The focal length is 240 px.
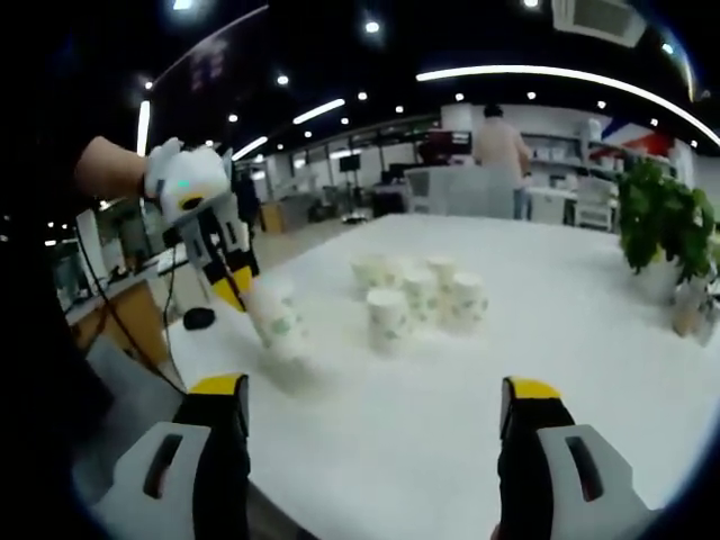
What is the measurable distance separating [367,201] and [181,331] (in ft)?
15.83

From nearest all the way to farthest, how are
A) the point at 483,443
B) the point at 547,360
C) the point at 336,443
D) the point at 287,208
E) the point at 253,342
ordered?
the point at 483,443
the point at 336,443
the point at 547,360
the point at 253,342
the point at 287,208

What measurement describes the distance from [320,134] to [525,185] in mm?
4849

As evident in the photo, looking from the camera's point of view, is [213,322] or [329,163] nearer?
[213,322]

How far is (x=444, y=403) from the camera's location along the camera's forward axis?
0.757 ft

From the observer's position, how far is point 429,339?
33.9cm

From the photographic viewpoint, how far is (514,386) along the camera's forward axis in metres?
0.08

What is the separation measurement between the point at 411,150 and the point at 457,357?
5.24 metres

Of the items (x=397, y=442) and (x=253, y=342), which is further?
(x=253, y=342)

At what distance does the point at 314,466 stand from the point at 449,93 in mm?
5557

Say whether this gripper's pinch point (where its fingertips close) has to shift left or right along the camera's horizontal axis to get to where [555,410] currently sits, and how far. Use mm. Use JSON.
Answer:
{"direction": "right", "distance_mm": 61}

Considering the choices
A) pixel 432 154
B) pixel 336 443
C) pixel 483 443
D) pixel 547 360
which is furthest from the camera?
pixel 432 154

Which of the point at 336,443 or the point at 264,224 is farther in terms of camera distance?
the point at 264,224

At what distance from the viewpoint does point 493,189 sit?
1.00 metres

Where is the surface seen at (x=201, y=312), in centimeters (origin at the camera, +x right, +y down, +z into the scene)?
(-39.8, 8.9, 45.1)

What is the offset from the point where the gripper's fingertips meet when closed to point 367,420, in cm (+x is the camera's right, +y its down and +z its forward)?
(-1.7, 10.4, 9.8)

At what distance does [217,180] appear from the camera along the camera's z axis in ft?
0.58

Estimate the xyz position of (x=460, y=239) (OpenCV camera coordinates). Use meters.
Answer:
(0.304, -0.120, 0.776)

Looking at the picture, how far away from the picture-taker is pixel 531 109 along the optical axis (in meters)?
3.08

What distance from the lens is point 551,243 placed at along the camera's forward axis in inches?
25.15

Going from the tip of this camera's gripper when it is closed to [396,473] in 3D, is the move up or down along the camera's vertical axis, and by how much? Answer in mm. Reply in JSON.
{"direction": "down", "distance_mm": 127}

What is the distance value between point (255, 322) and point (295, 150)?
5963mm

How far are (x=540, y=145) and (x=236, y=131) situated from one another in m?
6.20

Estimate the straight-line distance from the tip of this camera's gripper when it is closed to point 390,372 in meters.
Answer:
0.18

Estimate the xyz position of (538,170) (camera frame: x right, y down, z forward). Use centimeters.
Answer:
(321.0, -200.2, 347.4)

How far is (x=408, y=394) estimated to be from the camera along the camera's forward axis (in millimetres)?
252

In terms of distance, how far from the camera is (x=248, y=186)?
4737 millimetres
